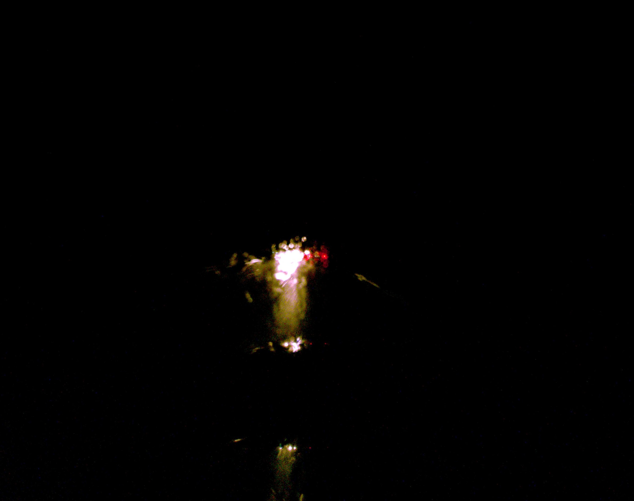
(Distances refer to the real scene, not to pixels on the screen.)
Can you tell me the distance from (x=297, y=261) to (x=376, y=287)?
24.1 m

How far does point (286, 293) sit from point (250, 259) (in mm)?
33715

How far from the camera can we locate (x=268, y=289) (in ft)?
30.7

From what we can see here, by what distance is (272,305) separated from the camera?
6.58 meters

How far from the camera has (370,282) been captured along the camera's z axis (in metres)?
9.92

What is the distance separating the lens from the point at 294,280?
12.1 metres

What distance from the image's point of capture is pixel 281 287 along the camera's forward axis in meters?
9.88

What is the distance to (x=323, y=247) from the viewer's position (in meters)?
23.4

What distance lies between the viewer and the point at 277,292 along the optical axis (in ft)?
28.5

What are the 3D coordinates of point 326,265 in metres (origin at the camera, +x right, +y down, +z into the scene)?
(0.46, 1.60, 23.23)

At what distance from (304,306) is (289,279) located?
19.5ft

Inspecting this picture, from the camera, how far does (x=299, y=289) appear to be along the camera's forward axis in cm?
919

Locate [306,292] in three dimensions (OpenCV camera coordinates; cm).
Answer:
(-52, 152, 846)

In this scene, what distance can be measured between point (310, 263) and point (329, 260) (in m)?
1.91

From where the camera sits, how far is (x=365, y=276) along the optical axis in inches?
479

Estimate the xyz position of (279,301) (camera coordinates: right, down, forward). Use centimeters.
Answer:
(-122, 152, 691)
